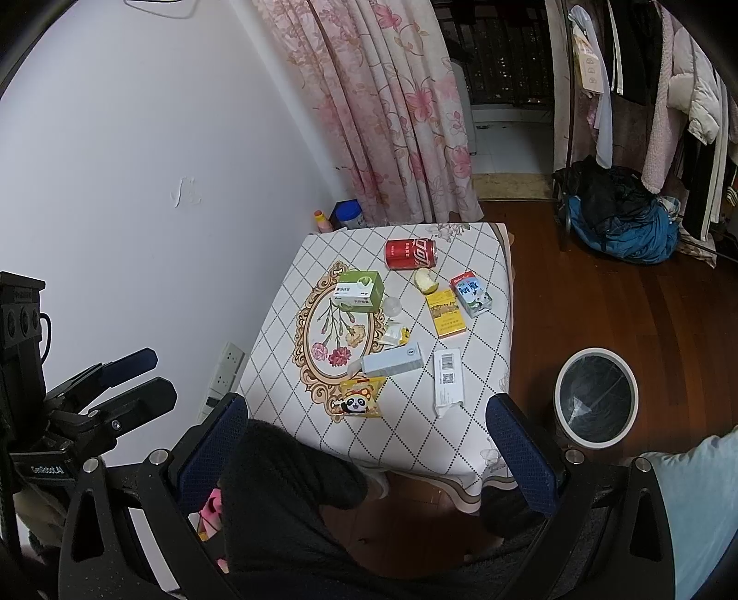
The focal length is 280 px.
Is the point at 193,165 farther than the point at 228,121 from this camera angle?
No

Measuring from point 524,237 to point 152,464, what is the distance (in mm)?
1360

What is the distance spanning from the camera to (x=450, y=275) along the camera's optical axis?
588 mm

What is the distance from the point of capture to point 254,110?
88.5 centimetres

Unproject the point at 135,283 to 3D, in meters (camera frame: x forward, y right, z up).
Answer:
(0.577, -0.620, 0.084)

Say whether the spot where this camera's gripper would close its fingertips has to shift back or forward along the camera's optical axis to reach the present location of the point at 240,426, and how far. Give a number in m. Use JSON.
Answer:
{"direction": "back", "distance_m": 0.030}

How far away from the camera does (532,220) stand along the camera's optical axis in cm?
114.2

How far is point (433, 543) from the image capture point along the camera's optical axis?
23.99 inches

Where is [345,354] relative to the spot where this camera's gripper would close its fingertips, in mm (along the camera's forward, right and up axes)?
(438, -43, -43)

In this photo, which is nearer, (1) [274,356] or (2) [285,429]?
(2) [285,429]

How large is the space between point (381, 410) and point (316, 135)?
132.2 centimetres

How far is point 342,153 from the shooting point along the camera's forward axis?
105.3 centimetres

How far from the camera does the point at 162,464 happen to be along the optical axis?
6.0cm

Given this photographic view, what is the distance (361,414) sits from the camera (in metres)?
0.45

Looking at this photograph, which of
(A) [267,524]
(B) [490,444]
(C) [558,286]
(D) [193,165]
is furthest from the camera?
(C) [558,286]

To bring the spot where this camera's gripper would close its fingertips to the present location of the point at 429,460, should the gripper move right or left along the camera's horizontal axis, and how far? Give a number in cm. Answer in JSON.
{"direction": "right", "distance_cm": 9.8}

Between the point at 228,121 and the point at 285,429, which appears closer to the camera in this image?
the point at 285,429

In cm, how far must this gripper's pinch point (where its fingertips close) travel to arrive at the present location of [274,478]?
36.0

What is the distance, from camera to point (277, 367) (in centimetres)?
60.4

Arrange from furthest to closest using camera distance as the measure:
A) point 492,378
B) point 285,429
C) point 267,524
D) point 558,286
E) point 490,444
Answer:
point 558,286 → point 285,429 → point 492,378 → point 490,444 → point 267,524

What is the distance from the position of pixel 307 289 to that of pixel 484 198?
1.13m

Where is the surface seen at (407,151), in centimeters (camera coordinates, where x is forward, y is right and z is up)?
(104.6, 16.8, 67.8)

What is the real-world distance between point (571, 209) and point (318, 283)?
1.05m

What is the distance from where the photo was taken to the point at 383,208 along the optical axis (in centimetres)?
128.2

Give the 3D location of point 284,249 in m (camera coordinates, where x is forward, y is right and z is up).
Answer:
(1.163, -0.349, 0.275)

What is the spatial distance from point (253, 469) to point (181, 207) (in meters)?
0.75

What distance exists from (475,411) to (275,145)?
4.018 feet
